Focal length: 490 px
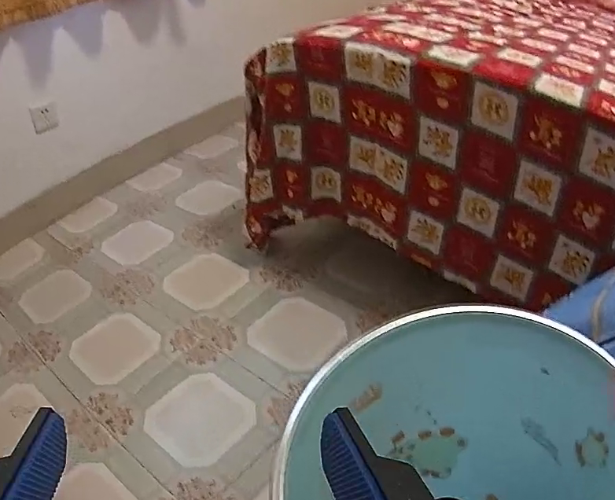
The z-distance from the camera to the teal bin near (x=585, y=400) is 10.2 inches.
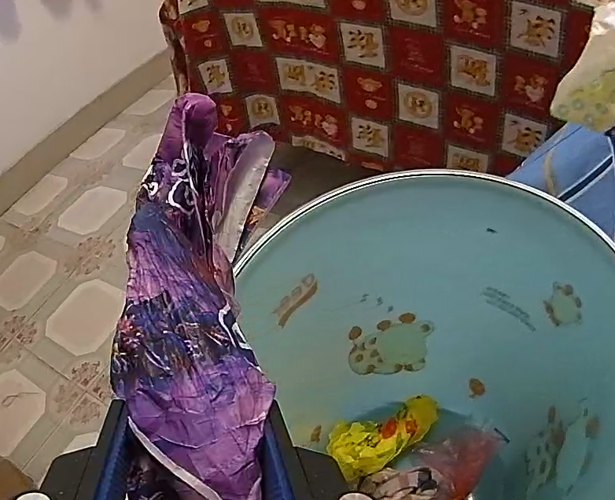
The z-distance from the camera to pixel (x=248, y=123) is 40.9 inches.
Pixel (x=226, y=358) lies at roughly 4.4 inches from the camera.
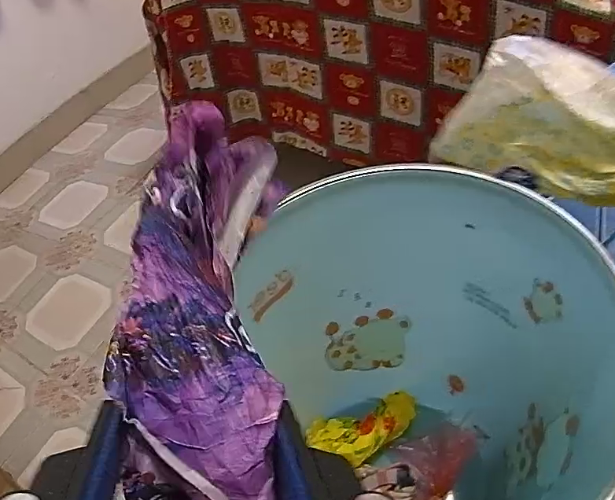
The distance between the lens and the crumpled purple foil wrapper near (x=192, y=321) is 4.5 inches.
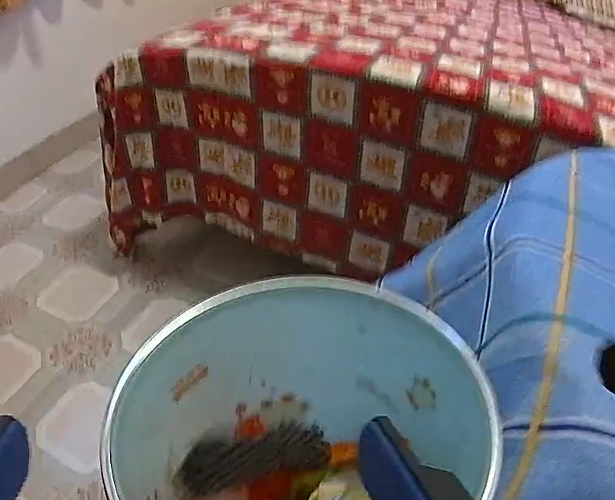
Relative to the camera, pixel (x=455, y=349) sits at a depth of 11.2 inches.
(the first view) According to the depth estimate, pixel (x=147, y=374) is 38.3 inches from the camera.
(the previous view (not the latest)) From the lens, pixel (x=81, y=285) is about 41.1 inches away.
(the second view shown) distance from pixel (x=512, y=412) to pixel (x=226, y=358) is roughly 11.3 inches
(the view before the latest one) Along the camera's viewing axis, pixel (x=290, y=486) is 3.4 inches out.
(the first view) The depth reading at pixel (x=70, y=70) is 53.2 inches.
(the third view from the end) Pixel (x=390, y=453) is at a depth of 13.8 inches.
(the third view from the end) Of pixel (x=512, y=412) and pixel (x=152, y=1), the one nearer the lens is pixel (x=512, y=412).
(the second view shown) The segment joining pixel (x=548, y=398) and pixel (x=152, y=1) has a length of 78.4 inches.
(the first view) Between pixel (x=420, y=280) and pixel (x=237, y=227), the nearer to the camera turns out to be pixel (x=420, y=280).
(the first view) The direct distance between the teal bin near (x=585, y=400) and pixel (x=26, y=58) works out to 60.6 inches.
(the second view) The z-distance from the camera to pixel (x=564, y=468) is 9.1 inches.
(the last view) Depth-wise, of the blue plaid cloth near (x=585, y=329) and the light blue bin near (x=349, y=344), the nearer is the blue plaid cloth.
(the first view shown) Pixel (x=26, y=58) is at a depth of 47.7 inches.
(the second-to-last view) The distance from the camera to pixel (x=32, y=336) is 37.4 inches.
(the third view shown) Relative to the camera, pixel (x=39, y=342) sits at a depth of 36.8 inches.
